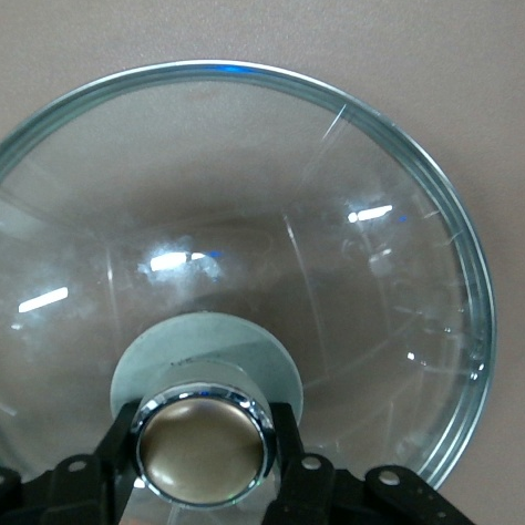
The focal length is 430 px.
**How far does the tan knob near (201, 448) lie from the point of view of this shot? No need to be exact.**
Close to 5 inches.

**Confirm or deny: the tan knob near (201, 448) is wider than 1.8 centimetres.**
Yes.

